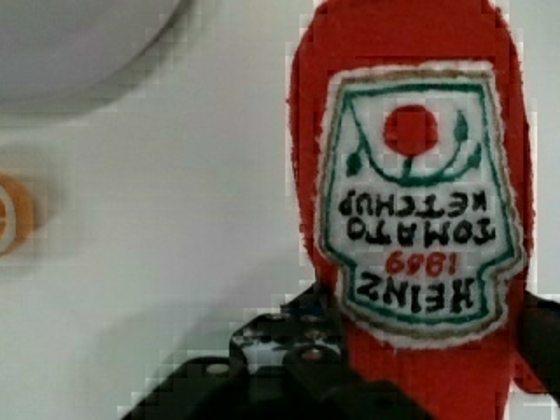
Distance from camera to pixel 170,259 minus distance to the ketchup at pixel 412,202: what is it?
0.159 m
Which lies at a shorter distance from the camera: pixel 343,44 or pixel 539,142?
pixel 343,44
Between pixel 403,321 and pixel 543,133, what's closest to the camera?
pixel 403,321
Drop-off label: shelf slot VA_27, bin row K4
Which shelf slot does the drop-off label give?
The shelf slot is VA_27.
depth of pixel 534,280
0.278 m
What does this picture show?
A red fabric item with an upside-down Heinz tomato ketchup label lies on a white surface near a dark gripper.
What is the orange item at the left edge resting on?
On a white surface
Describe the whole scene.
A red, soft-looking ketchup item with a stitched Heinz label lies upside down on a white surface, with dark gripper parts at the bottom. Part of a pale, round-edged object shows at the top left. Part of an orange and white round item shows at the left edge.
